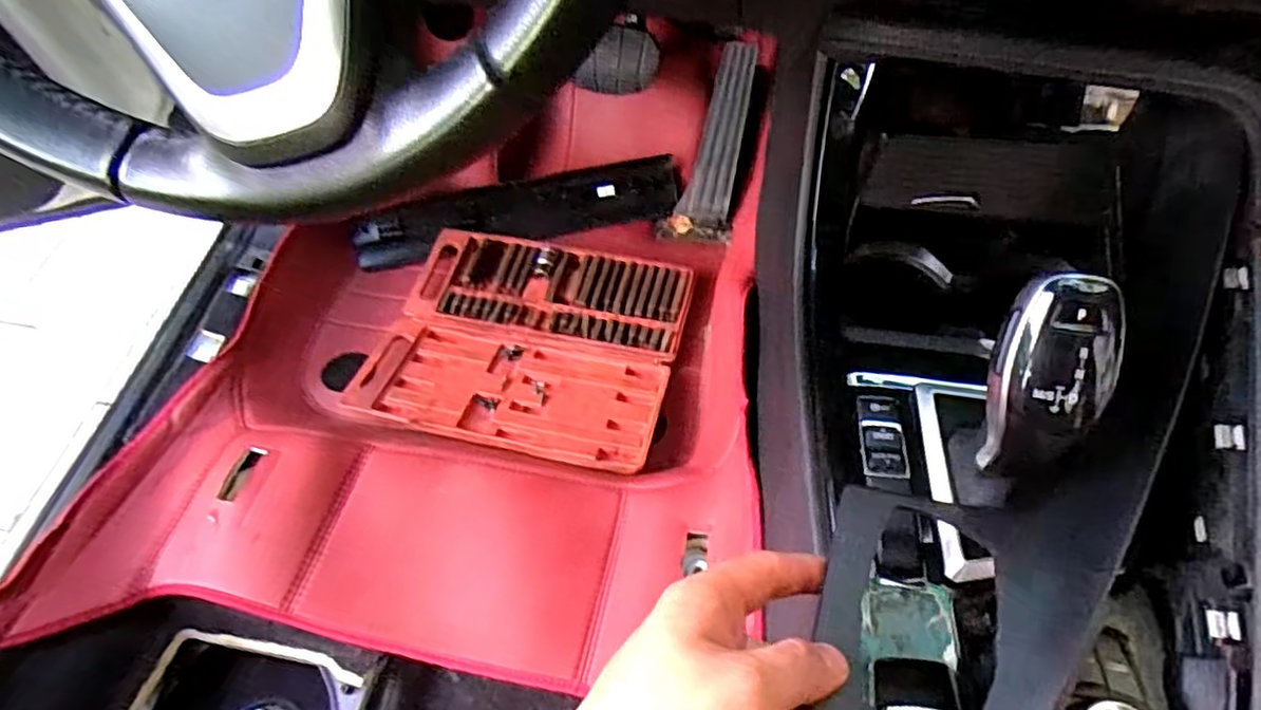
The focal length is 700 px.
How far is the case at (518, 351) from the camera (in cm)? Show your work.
Opposite edges: (353, 375), (652, 444)
Actual size ≈ 33.7 cm
Size in the image = √((652 - 353)² + (444 - 375)²) = 307 px
Distance = focal length × actual size / size in the image = 700 × 33.7 / 307 = 76.8 cm
